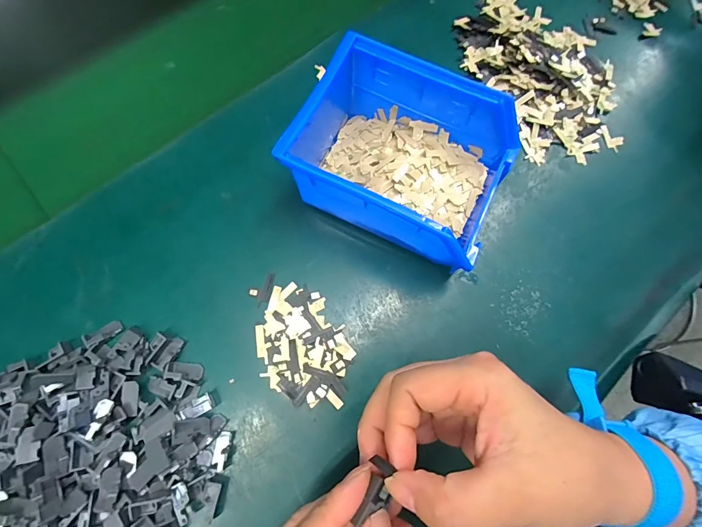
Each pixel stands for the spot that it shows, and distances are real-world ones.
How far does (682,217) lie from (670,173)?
38 mm

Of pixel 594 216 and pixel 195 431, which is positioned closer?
pixel 195 431

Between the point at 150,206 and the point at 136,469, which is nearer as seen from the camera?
the point at 136,469

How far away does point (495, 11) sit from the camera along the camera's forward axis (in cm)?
34.4

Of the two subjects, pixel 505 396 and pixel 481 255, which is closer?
pixel 505 396

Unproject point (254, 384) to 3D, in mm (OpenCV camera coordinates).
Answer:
(-64, 80, 236)

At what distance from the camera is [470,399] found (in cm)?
15.3

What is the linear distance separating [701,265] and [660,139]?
12.0 cm

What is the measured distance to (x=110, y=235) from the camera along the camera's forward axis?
0.264 meters

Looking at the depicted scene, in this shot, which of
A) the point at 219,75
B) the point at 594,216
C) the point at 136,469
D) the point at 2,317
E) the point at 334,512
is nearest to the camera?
the point at 334,512

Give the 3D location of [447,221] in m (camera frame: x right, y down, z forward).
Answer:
(0.070, -0.030, 0.258)

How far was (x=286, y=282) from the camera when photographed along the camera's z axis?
258 millimetres

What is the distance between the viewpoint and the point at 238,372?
0.239 meters

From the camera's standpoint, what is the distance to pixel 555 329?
0.258m

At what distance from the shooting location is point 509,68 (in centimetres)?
31.5

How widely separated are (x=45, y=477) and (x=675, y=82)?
1.916 feet

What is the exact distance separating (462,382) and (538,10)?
0.382 meters

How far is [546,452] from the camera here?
142 millimetres

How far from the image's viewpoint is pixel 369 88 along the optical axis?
0.263m

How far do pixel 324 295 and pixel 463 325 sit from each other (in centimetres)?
10.2

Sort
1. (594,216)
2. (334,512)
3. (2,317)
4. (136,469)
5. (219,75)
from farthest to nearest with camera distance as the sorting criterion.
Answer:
(219,75)
(594,216)
(2,317)
(136,469)
(334,512)

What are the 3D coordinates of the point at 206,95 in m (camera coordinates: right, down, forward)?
(-0.136, -0.158, 0.333)
